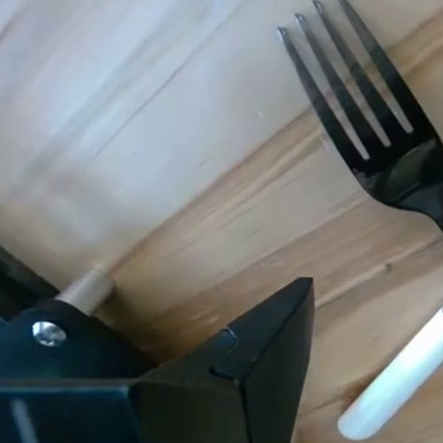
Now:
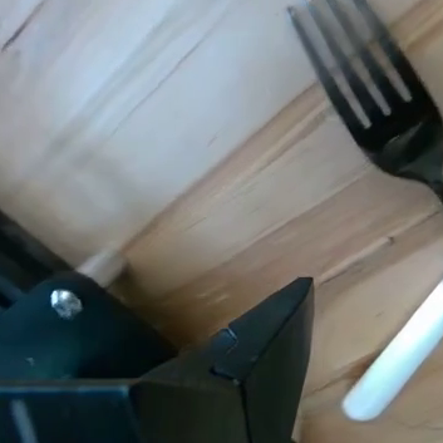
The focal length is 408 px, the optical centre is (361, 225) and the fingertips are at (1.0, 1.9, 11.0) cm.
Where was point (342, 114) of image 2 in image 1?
[336, 143]
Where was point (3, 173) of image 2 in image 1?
out of view
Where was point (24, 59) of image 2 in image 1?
out of view
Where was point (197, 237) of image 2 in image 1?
[188, 260]
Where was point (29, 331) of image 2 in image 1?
[13, 358]
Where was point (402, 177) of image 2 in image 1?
[400, 208]
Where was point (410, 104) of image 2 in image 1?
[410, 135]
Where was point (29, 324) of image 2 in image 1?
[13, 351]
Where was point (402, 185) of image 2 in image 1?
[400, 214]
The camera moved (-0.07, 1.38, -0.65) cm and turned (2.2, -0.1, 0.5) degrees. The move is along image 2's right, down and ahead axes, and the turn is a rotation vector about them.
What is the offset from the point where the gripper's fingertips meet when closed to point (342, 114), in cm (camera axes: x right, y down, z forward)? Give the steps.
Match in image 1: (336, 143)
Lens distortion: small
Corrected for the turn = (336, 143) rotated by (-2.2, 0.1, -0.5) degrees = (336, 159)
Shift in y = 159 − 114 = 45 px
Pixels from centre = 159 − 225 = -66 px
Depth = (focal length × move down − pixels from centre × move ahead) ÷ shift = (408 × 1.38 − (-66) × (-0.65)) ÷ 45 = (563.04 − 42.9) ÷ 45 = 520.14 ÷ 45 = 11.6 cm
Right of the camera = (x − centre x) × depth ÷ focal length = (342 − 361) × 11.6 ÷ 408 = -0.5 cm
Down from the camera = (y − centre y) × depth ÷ focal length = (114 − 225) × 11.6 ÷ 408 = -3.2 cm
From the fingertips = (right, down, depth) − fingertips = (-0.5, -3.2, 11.6) − (1.0, 1.9, 11.0) = (-1.5, -5.1, 0.6) cm
Is that point where the fingertips would close? no
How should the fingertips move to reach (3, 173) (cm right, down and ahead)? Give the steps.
Match in image 1: out of view, so can't triangulate
Depth ≈ 13.5 cm
Right of the camera ≈ -12.0 cm
Down from the camera ≈ -1.7 cm
From the fingertips = (right, down, depth) − fingertips = (-12.0, -1.7, 13.5) − (1.0, 1.9, 11.0) = (-13.0, -3.6, 2.5) cm
Is that point where the fingertips would close? no
